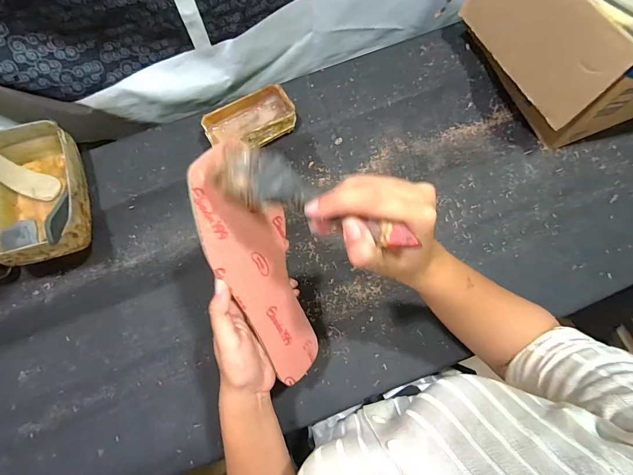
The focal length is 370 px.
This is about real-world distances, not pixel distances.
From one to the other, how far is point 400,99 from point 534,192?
0.763 ft

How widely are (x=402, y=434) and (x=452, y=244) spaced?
283 mm

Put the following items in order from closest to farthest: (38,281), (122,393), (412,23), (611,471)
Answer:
(611,471)
(122,393)
(38,281)
(412,23)

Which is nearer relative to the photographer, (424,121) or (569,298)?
(569,298)

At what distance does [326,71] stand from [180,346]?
0.456m

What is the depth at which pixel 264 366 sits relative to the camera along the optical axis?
342mm

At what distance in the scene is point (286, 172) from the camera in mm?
255

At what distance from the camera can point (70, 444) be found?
428 mm

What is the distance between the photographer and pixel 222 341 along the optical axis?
11.94 inches

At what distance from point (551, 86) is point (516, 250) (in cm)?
20.6

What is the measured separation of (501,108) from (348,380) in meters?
0.475

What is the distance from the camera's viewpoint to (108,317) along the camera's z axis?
474 mm

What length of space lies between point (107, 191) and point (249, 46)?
1.270 ft

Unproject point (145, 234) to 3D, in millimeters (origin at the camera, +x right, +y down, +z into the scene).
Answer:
(-252, -4, 529)

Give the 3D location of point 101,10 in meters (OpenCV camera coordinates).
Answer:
(-0.316, -0.333, 0.525)

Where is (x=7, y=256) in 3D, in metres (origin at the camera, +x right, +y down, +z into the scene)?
(-0.372, 0.023, 0.427)

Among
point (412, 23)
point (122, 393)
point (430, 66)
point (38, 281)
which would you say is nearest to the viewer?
point (122, 393)

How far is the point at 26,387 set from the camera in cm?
44.4

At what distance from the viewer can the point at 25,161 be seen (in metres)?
0.508

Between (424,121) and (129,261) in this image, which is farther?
(424,121)

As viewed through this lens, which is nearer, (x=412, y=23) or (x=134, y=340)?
(x=134, y=340)

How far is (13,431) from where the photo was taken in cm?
42.7

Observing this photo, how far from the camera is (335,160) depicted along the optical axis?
0.556m
